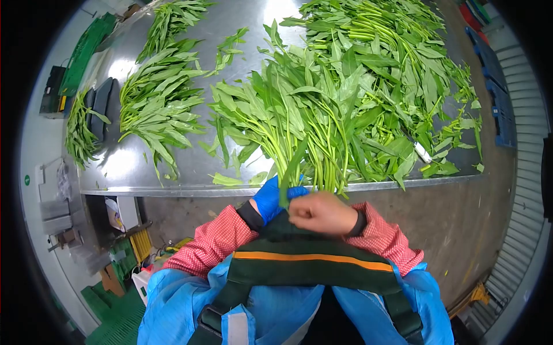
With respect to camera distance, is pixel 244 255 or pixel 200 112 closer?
pixel 244 255

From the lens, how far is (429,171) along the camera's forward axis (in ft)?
1.464

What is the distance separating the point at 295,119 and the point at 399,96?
30.3cm

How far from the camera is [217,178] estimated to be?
48.3 centimetres

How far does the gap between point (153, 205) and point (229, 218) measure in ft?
6.007

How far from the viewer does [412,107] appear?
39.0 centimetres

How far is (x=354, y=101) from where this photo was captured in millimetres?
405

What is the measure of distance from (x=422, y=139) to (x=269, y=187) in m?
0.485

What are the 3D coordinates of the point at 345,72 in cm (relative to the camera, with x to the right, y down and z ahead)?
(15.3, -28.3, 38.9)

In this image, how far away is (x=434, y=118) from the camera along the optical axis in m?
0.425

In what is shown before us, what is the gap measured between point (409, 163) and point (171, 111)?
73.7 centimetres

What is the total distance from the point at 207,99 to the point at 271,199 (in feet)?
1.205

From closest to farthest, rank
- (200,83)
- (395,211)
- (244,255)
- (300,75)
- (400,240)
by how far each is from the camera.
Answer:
1. (244,255)
2. (400,240)
3. (300,75)
4. (200,83)
5. (395,211)

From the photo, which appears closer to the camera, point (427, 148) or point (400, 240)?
point (400, 240)

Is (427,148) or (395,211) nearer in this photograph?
(427,148)

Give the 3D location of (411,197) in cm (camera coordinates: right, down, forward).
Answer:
(93.2, 13.4, 108.8)

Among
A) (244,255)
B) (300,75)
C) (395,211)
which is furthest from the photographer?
(395,211)

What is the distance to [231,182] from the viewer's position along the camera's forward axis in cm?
48.5

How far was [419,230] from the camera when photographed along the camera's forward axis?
1103 mm

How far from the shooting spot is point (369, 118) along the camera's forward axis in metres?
0.405

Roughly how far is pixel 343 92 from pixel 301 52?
17.3 cm

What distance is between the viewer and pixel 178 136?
1.524ft

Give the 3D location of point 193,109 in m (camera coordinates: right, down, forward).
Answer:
(-0.291, -0.215, 0.460)
